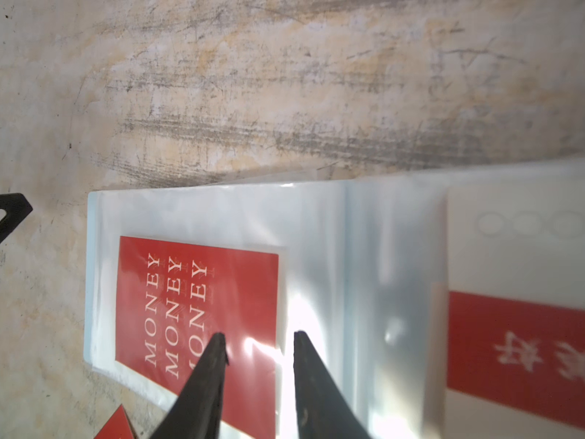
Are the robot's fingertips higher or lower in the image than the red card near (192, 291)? lower
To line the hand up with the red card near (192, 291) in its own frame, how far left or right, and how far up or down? left by 4.4 centimeters, down by 2.7 centimeters
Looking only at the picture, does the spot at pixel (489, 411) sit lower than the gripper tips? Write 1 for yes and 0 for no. 1
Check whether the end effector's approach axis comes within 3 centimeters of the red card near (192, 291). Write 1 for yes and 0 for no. 0
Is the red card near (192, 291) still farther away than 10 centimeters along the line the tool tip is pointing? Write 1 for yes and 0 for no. 0
